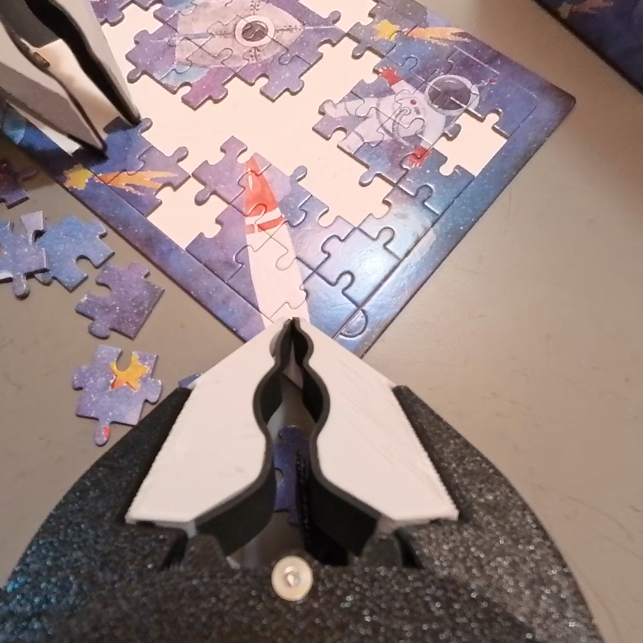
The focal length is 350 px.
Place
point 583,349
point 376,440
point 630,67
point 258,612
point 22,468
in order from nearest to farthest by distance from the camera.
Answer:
1. point 258,612
2. point 376,440
3. point 22,468
4. point 583,349
5. point 630,67

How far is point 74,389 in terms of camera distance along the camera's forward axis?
0.140m

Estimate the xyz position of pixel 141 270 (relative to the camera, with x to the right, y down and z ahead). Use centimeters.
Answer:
(-8.5, -2.3, 16.0)

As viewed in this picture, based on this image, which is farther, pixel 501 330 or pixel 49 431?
pixel 501 330

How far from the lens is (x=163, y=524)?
0.189 feet

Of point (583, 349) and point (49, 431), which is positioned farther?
point (583, 349)

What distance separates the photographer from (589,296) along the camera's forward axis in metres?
0.172

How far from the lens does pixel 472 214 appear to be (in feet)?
0.600

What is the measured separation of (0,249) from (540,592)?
228mm

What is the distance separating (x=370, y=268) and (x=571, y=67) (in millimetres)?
169

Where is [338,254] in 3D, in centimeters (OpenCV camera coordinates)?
(0.8, -3.1, 17.1)

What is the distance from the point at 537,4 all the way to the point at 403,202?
0.160 m

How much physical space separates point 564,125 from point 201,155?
0.192 metres

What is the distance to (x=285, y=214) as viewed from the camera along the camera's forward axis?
0.175 m

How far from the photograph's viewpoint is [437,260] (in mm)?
173

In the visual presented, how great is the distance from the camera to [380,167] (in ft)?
0.618

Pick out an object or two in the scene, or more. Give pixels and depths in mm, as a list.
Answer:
- puzzle box [620,11]: 209 mm

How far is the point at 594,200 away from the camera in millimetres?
190
